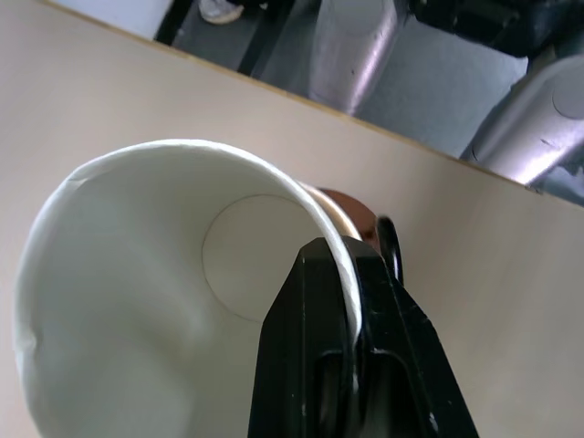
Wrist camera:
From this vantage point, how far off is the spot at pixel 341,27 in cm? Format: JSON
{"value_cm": 35.1}
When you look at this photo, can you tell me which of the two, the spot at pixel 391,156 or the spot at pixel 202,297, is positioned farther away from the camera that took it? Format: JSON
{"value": "spot at pixel 391,156"}
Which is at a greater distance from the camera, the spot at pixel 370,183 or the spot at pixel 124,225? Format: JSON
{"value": "spot at pixel 370,183"}
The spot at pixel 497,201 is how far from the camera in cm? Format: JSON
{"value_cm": 24.0}
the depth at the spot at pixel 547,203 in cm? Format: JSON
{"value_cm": 23.7}
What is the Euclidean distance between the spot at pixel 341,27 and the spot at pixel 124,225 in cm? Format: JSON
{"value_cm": 33.7}
